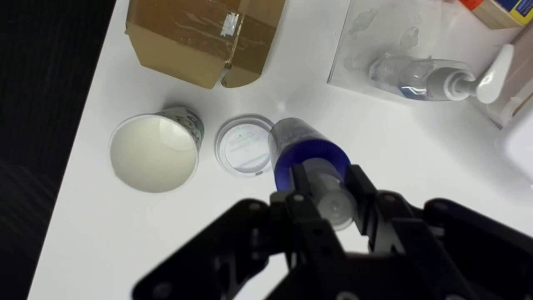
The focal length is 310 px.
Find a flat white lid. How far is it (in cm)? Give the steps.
Pixel: (246, 146)
Endpoints: (242, 176), (244, 115)
Apparent size = sqrt((244 - 242)**2 + (176 - 115)**2) = 61 px
Actual size ~ 8.3 cm
Distance = focal length * actual size / apparent size = 310 * 8.3 / 61 = 42.2 cm
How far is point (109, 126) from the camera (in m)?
0.404
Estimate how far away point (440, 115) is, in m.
0.410
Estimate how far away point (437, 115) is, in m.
0.410
